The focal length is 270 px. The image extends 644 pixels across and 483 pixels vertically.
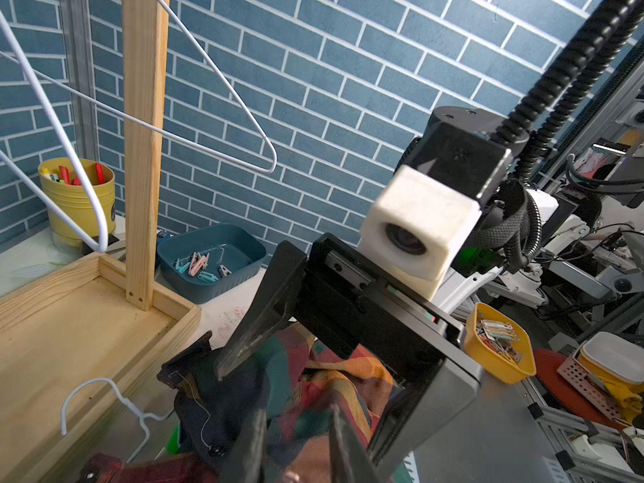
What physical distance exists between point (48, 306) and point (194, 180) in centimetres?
39.0

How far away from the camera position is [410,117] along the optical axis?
61.9 cm

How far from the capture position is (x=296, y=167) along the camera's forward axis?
66.7 centimetres

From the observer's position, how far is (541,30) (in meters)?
0.558

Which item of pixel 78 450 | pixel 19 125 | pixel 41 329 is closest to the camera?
pixel 78 450

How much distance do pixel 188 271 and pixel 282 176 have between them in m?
0.309

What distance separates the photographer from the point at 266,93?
1.953 feet

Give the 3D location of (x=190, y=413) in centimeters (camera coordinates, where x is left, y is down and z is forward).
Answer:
(12.2, 14.9, 23.0)

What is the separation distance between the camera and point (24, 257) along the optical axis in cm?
46.5

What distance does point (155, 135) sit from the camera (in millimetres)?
334

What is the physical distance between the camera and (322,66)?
574 millimetres

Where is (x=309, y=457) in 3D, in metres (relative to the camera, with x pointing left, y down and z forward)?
(0.011, 0.169, 0.215)

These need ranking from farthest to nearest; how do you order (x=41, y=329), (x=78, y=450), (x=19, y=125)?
1. (x=19, y=125)
2. (x=41, y=329)
3. (x=78, y=450)

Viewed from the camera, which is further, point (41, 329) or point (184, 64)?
point (184, 64)

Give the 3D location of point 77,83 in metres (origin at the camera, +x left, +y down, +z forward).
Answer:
(0.535, -0.322, 0.563)

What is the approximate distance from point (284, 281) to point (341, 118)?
0.558 meters

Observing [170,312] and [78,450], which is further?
[170,312]

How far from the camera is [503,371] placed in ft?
2.380

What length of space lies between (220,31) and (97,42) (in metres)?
0.269

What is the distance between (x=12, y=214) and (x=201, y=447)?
2.089 feet

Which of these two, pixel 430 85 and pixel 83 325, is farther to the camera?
pixel 430 85

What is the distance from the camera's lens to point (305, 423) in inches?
10.47

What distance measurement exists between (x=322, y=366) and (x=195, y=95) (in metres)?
0.593
